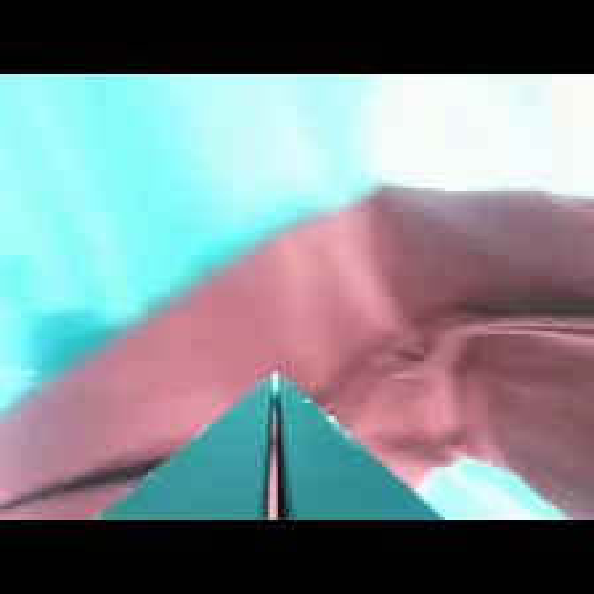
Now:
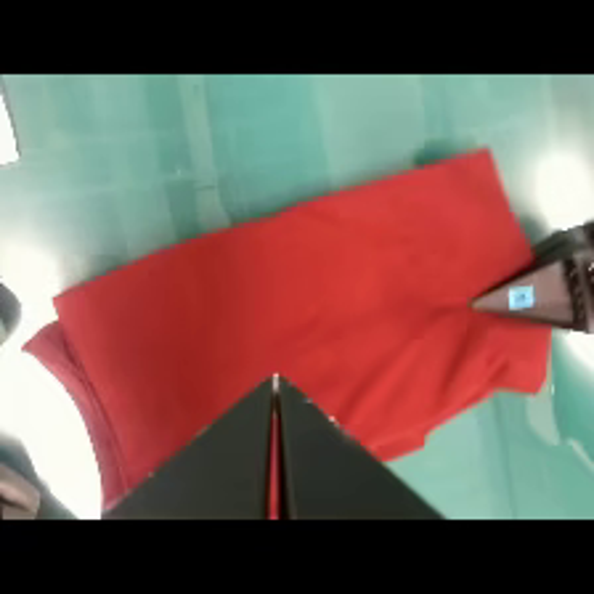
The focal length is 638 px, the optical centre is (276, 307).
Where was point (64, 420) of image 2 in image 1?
out of view
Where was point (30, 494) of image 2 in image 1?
out of view
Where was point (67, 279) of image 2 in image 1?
out of view
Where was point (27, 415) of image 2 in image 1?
out of view
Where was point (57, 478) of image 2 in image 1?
out of view
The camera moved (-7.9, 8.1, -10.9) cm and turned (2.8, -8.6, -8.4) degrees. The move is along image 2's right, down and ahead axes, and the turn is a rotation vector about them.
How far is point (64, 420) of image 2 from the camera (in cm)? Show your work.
Same point in image 1: out of view, so can't triangulate
Depth: about 43.0 cm
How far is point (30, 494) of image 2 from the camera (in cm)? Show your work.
Same point in image 1: out of view, so can't triangulate
Depth: about 39.5 cm
